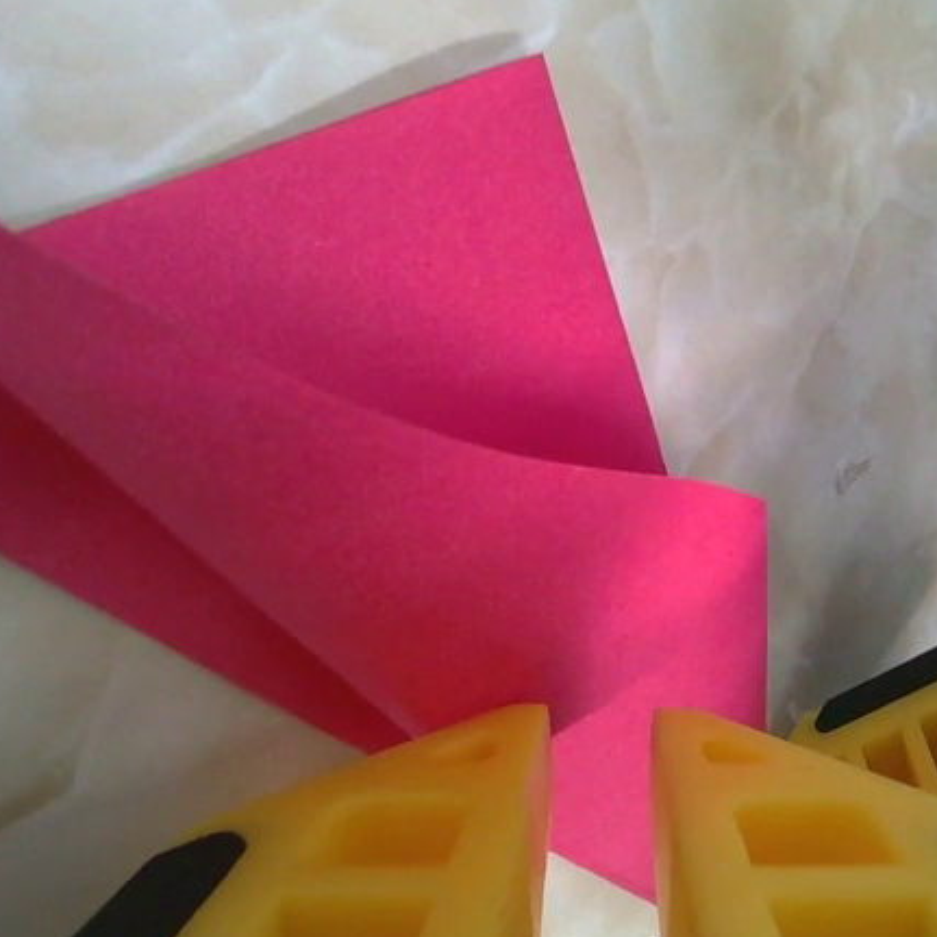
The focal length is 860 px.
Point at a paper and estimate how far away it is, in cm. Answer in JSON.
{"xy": [298, 401], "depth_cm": 8.1}
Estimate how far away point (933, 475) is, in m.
0.198
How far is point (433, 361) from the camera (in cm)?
9.6
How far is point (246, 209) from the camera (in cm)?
7.9
